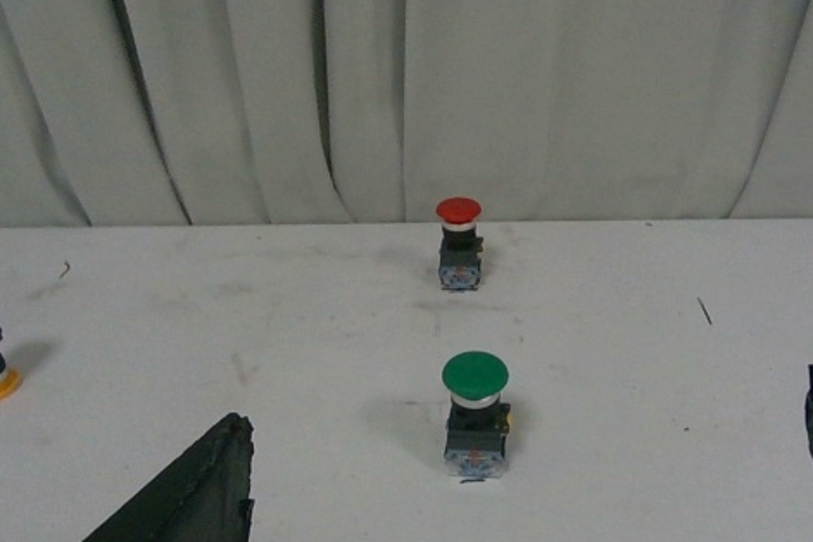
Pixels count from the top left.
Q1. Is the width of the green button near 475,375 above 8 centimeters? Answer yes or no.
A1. No

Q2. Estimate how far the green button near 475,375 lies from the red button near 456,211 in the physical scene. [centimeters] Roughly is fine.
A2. 21

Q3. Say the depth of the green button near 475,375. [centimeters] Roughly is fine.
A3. 40

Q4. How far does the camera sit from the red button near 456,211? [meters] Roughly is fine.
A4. 0.58

